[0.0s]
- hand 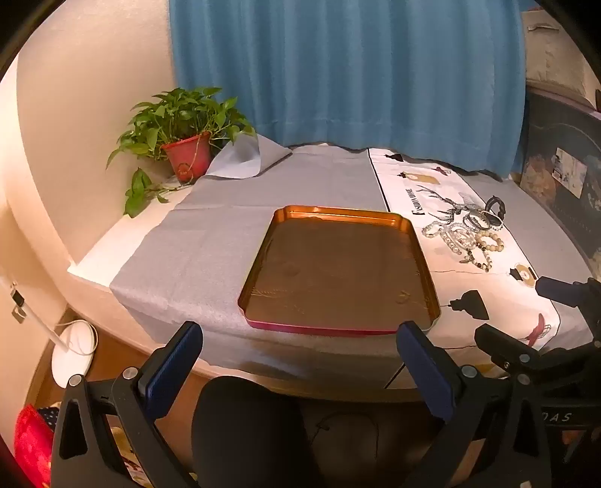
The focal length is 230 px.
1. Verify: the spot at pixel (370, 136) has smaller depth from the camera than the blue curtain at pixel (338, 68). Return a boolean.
False
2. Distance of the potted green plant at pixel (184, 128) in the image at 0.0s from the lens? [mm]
I'd estimate 529 mm.
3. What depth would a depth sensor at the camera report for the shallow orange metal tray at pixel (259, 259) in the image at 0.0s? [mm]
That's 345 mm.
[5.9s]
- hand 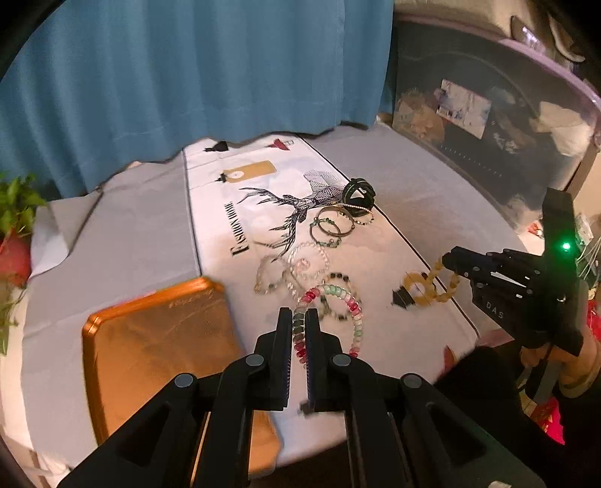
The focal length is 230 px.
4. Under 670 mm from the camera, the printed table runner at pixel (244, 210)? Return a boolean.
True
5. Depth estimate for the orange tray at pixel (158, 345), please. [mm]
Roughly 245 mm from the viewpoint.
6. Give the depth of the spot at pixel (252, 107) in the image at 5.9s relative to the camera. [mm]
Somewhere near 470 mm.
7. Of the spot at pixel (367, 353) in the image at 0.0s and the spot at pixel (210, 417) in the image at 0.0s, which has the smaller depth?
The spot at pixel (210, 417) in the image at 0.0s, I think.
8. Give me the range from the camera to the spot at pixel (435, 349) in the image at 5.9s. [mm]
247 mm.
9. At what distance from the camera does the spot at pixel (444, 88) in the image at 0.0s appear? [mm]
Looks like 470 mm.
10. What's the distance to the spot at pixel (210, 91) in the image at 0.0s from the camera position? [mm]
It's about 479 mm away.
